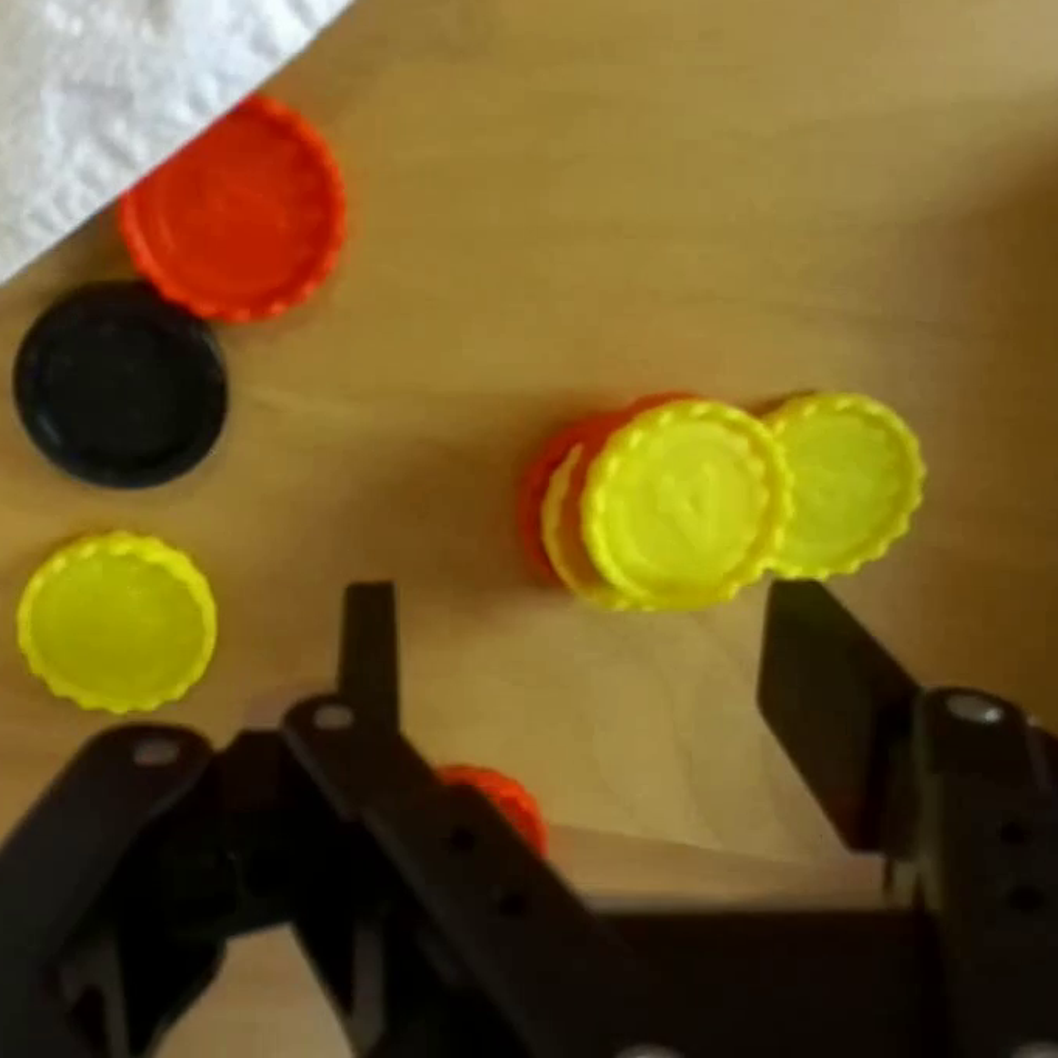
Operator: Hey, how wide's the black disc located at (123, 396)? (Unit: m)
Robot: 0.031 m
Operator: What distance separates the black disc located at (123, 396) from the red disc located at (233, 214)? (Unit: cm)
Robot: 3.2 cm
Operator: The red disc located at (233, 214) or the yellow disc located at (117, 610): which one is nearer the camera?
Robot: the red disc
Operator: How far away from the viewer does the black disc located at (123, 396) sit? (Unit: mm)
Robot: 171 mm
